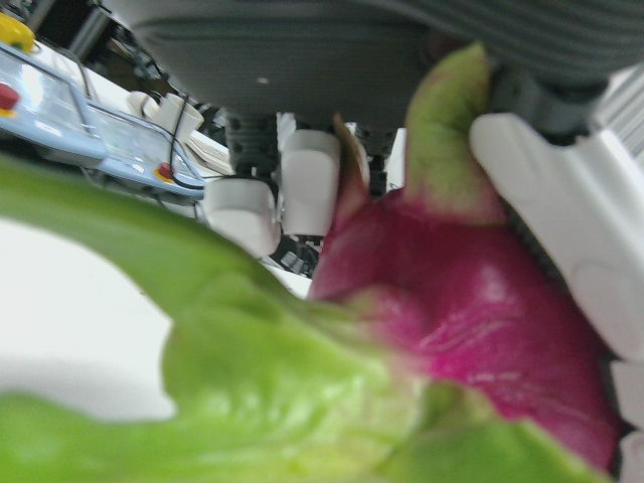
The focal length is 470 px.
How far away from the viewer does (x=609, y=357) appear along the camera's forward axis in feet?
0.280

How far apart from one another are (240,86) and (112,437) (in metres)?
0.083

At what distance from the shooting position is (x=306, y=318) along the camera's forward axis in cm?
9.1

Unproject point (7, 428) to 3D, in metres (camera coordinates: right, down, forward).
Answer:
(-0.079, 0.047, 0.116)

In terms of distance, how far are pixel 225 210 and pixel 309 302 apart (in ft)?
0.184

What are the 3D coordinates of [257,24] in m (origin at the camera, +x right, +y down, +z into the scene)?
(-0.013, -0.040, 0.087)

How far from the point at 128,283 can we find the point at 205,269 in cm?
38.6

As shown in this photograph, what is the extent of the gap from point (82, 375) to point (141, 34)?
1.001 ft

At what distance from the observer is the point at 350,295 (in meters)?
0.101

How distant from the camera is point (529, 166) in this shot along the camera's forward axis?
78 millimetres

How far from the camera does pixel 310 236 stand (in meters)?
0.156

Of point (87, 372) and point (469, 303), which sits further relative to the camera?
point (87, 372)

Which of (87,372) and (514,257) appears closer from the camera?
(514,257)

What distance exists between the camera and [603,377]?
0.278 ft

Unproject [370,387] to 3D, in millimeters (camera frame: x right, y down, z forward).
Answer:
(9, 27, 84)

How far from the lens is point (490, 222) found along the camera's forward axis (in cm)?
9.6

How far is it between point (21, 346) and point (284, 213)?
0.871ft

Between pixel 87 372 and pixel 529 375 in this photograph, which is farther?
pixel 87 372

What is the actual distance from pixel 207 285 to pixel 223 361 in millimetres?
15

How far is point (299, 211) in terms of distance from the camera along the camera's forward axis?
14.3cm

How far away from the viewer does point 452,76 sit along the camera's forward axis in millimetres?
83
